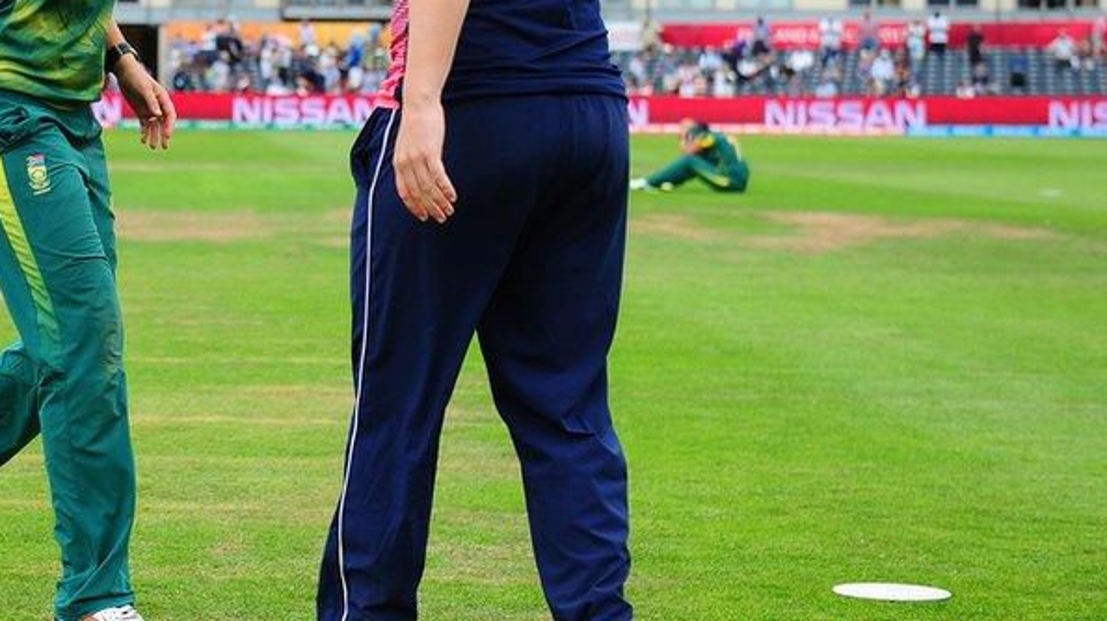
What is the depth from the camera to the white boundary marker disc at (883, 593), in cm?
652.3
